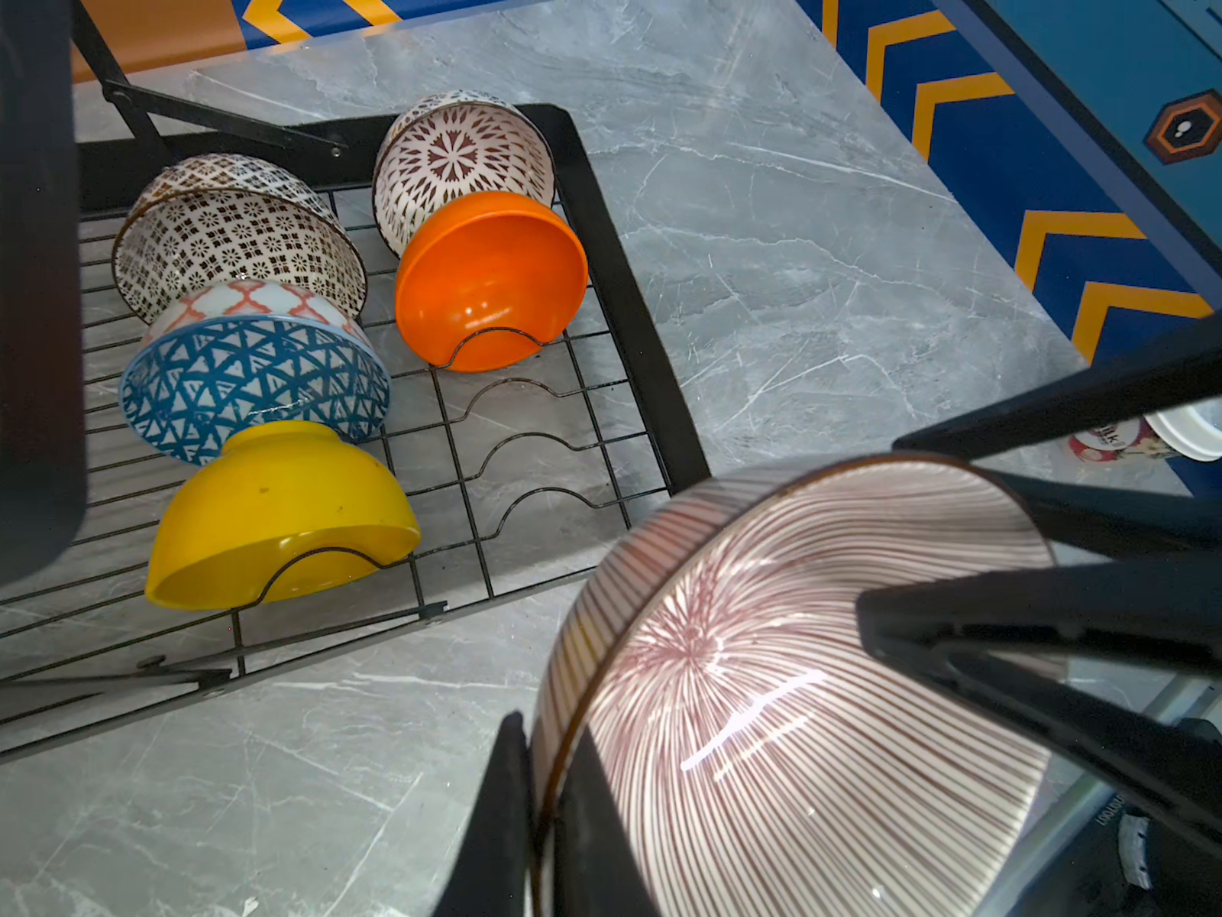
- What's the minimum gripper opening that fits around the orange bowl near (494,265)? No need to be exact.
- Maybe 4 inches.
